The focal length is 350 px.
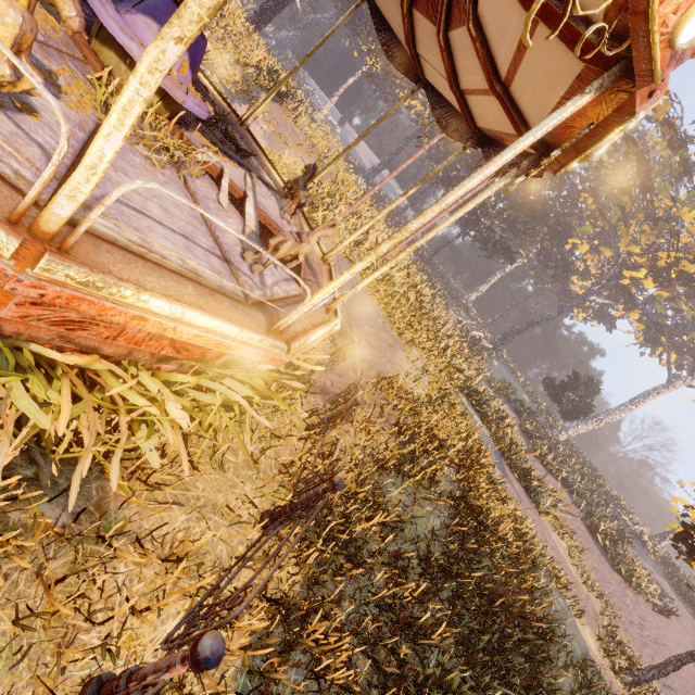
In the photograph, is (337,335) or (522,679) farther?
(337,335)

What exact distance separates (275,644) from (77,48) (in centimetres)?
653

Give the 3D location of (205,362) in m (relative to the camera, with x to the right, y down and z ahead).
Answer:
(-1.47, 0.15, 3.60)

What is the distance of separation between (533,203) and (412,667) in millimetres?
43255

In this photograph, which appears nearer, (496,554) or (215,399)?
(215,399)

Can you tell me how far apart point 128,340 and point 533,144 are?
4.95 metres

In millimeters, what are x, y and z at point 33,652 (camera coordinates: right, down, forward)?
(-2048, 1984, 2264)

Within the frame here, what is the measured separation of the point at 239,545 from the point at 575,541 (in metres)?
16.8

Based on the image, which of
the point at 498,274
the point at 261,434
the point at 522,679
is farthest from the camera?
the point at 498,274

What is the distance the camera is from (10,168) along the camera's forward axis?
205 cm

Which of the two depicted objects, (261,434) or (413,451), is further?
(413,451)

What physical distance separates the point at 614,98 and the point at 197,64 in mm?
4436

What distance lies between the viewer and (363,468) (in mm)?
6031

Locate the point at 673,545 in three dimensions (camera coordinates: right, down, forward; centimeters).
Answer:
(824, 500, 877)

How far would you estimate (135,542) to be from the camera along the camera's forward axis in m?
3.01

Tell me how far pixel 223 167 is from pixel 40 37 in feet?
7.53

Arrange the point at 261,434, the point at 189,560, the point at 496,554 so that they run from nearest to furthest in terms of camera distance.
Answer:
the point at 189,560
the point at 261,434
the point at 496,554

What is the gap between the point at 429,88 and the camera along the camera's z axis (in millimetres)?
6809

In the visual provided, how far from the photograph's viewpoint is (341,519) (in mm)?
4672

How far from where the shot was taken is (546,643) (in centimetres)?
611

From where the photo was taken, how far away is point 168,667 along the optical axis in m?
1.88

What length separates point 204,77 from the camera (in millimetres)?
7230

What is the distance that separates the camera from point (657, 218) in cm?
2733
